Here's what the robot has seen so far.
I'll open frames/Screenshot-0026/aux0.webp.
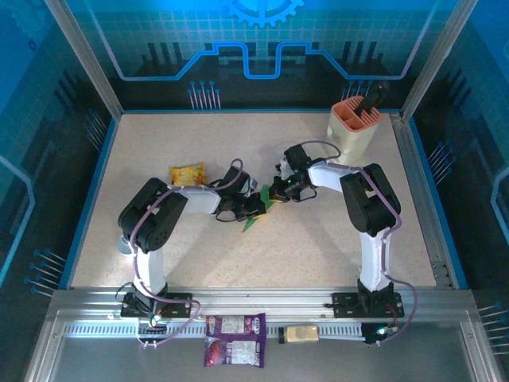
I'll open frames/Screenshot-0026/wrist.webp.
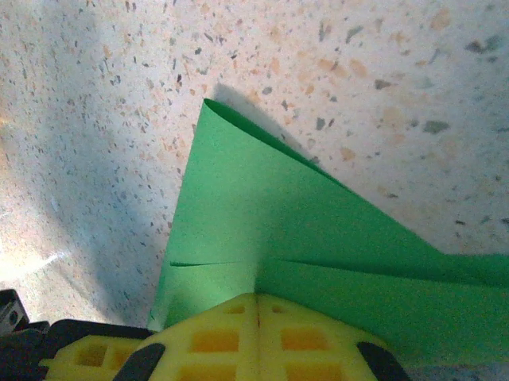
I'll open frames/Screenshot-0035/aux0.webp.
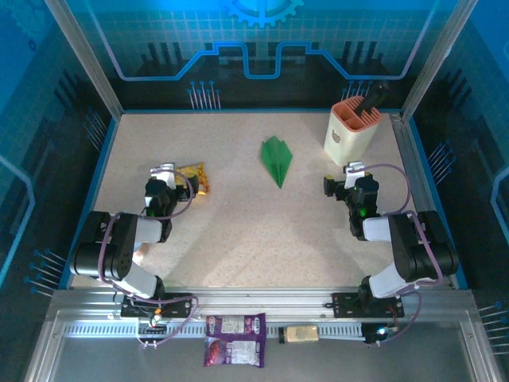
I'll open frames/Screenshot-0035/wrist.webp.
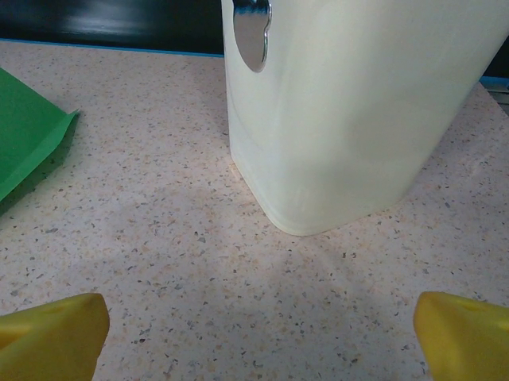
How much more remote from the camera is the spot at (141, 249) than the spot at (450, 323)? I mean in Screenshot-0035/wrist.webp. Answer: It's 124 millimetres farther away.
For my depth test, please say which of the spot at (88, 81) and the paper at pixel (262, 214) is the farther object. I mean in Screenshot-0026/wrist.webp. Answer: The more distant is the spot at (88, 81).
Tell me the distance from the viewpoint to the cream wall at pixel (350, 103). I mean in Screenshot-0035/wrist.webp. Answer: Somewhere near 129 millimetres.
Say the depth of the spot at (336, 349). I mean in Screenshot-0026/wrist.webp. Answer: The spot at (336, 349) sits about 61 millimetres away.
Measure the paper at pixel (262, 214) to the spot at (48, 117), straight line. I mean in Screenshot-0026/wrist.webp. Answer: Just about 128 millimetres.
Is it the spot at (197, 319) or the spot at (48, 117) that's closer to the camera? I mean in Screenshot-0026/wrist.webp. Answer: It looks like the spot at (197, 319) is nearer.
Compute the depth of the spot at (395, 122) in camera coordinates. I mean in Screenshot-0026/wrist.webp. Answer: The depth is 56 millimetres.
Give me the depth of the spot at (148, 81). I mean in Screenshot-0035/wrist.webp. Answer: Close to 346 millimetres.
